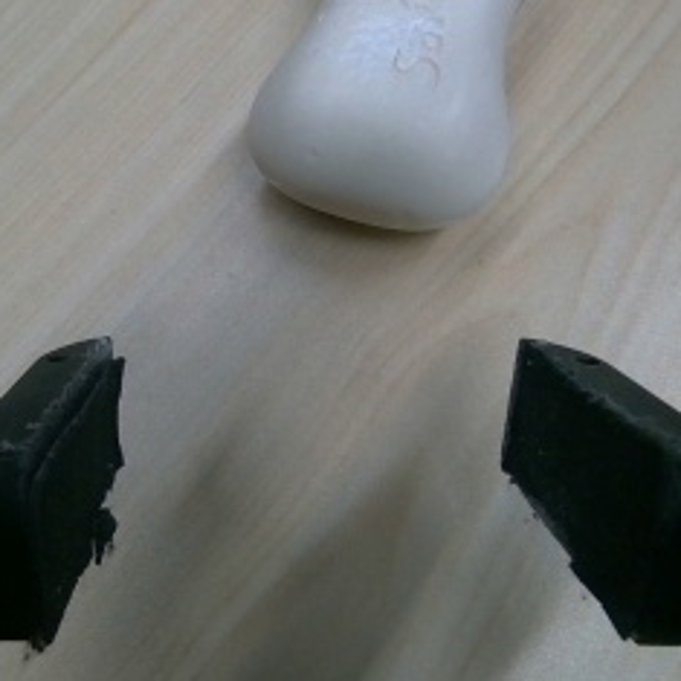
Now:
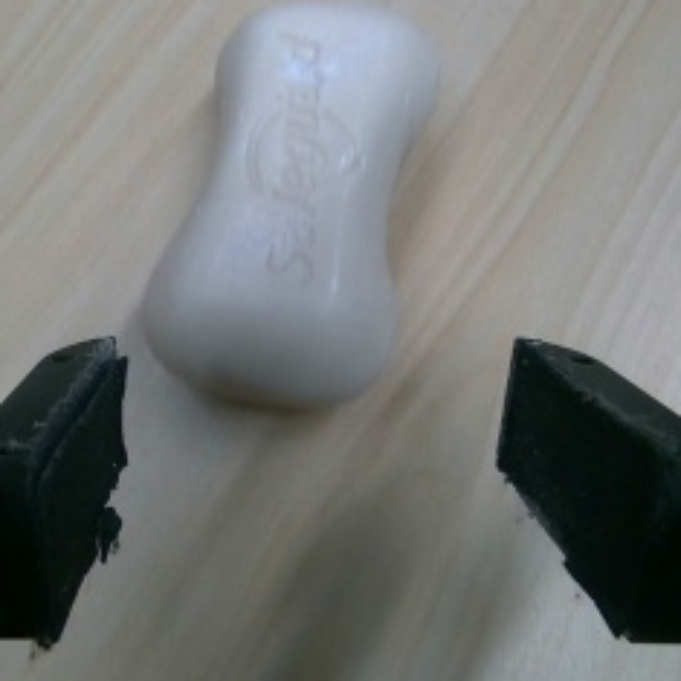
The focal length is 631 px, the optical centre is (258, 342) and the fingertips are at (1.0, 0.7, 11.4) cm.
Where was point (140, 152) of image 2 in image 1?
out of view
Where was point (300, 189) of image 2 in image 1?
[429, 0]
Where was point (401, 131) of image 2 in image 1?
out of view
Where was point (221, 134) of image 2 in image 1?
out of view
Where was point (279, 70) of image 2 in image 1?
out of view
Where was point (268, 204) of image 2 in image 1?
[395, 10]
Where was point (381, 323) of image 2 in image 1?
[497, 143]
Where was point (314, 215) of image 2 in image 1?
[442, 24]
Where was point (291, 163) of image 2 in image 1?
out of view
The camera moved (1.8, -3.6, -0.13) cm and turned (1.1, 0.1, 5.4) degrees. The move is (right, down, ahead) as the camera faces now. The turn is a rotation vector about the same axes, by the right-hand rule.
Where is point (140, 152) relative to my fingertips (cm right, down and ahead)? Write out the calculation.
In image 1: out of view, so can't triangulate
Depth by eye ≈ 16.6 cm
Right of the camera = (x - centre x) × depth / focal length = (140 - 258) × 16.6 / 631 = -3.1 cm
Down from the camera = (y - centre y) × depth / focal length = (152 - 342) × 16.6 / 631 = -5.0 cm
From the fingertips = (right, down, depth) - fingertips = (-3.1, -5.0, 16.6) - (1.0, 0.7, 11.4) = (-4.1, -5.7, 5.2) cm
Between the fingers? no
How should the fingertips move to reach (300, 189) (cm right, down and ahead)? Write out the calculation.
In image 1: (429, 0)
Lens distortion: small
Corrected for the turn = (429, 0) rotated by (-1.1, -0.1, -5.4) degrees = (394, 1)
Shift in y = 1 - 189 = -188 px
Pixels from centre = 1 - 342 = -341 px
Depth = (focal length × move down - pixels from centre × move ahead) / shift = (631 × (-3.6) - (-341) × (-0.13)) / (-188) = (-2271.6 - 44.33) / (-188) = -2315.93 / (-188) = 12.3 cm
Right of the camera = (x - centre x) × depth / focal length = (300 - 258) × 12.3 / 631 = 0.8 cm
Down from the camera = (y - centre y) × depth / focal length = (189 - 342) × 12.3 / 631 = -3.0 cm
From the fingertips = (right, down, depth) - fingertips = (0.8, -3.0, 12.3) - (1.0, 0.7, 11.4) = (-0.2, -3.7, 0.9) cm
Between the fingers? no
